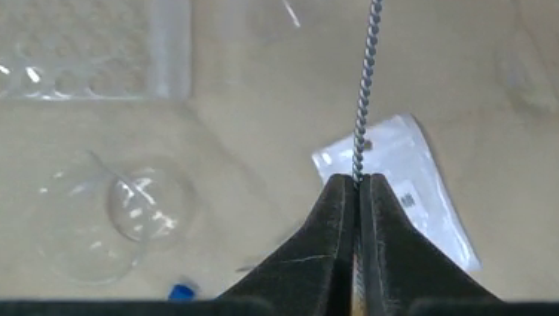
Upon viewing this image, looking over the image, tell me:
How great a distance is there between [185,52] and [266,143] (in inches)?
2.71

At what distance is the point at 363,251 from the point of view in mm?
98

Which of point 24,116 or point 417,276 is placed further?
point 24,116

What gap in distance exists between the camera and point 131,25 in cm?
37.6

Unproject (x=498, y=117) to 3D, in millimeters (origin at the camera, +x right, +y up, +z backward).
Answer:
(120, 22, -342)

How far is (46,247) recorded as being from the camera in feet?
1.30

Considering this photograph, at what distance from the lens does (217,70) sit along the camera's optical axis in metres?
0.37

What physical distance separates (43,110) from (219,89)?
0.341 feet

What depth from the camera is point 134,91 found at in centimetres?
37.9

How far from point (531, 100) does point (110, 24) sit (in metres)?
0.24

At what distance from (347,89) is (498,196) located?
102 mm

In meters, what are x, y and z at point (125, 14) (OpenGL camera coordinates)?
(-0.086, 0.082, -0.376)

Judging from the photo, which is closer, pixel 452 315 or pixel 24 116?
pixel 452 315

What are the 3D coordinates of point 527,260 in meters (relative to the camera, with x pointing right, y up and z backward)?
(0.136, -0.057, -0.345)

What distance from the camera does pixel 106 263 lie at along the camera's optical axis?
391 millimetres

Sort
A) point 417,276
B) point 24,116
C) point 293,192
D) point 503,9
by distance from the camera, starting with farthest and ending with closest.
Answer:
1. point 24,116
2. point 293,192
3. point 503,9
4. point 417,276

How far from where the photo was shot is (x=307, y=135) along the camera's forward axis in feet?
1.19

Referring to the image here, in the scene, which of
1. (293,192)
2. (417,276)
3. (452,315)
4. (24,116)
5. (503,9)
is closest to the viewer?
(452,315)

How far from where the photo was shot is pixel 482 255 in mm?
349

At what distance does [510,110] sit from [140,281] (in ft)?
0.76

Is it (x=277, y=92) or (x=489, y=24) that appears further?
(x=277, y=92)

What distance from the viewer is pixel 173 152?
0.38 m

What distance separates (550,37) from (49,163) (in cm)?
29.2
